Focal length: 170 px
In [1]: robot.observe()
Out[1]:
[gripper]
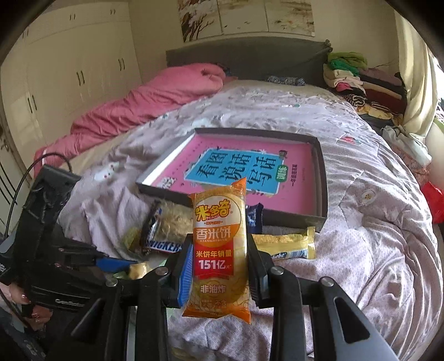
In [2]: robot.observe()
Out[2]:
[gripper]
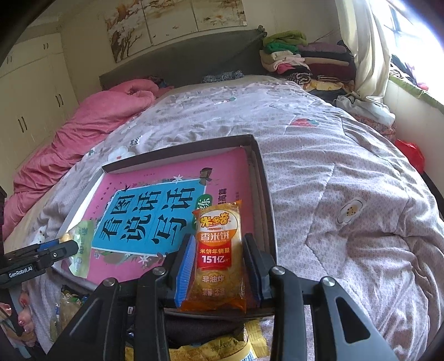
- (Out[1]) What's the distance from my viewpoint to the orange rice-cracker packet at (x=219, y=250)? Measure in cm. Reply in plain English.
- The orange rice-cracker packet at (x=219, y=250) is at a depth of 9.8 centimeters.
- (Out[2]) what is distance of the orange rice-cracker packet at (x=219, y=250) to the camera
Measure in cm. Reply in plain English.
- From the lens, the orange rice-cracker packet at (x=219, y=250) is about 11.9 centimeters away.
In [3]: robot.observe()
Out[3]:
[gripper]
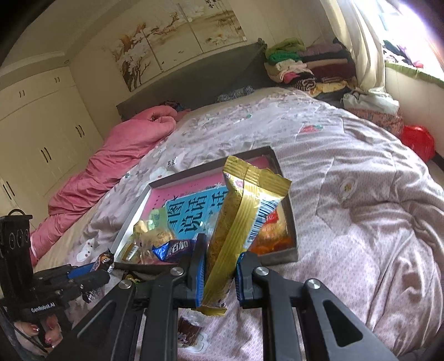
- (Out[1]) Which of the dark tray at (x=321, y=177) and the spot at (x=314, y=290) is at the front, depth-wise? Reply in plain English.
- Between the dark tray at (x=321, y=177) and the spot at (x=314, y=290), the lens is nearest to the spot at (x=314, y=290).
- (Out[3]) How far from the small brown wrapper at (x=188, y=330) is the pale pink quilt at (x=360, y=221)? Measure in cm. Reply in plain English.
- The pale pink quilt at (x=360, y=221) and the small brown wrapper at (x=188, y=330) sit about 24.7 centimeters from each other.
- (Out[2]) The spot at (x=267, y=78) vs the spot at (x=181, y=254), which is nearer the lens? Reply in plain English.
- Between the spot at (x=267, y=78) and the spot at (x=181, y=254), the one that comes first in depth is the spot at (x=181, y=254).
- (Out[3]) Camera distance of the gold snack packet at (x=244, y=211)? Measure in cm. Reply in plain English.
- Seen from the camera, the gold snack packet at (x=244, y=211) lies at a depth of 8.3 centimeters.
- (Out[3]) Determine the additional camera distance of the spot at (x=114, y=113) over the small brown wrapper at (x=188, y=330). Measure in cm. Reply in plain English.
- Relative to the small brown wrapper at (x=188, y=330), the spot at (x=114, y=113) is further back by 196.6 centimeters.
